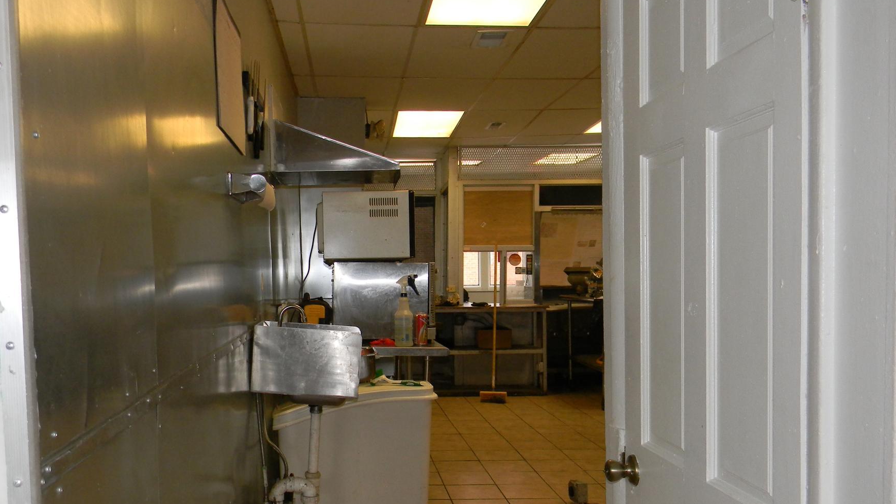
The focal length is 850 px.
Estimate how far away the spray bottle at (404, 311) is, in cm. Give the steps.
Edge pixels: (406, 275), (403, 347)
True size ≈ 34.3 cm
Apparent size = √((406 − 403)² + (347 − 275)²) = 72 px
Distance = focal length × true size / apparent size = 850 × 34.3 / 72 = 404.9 cm
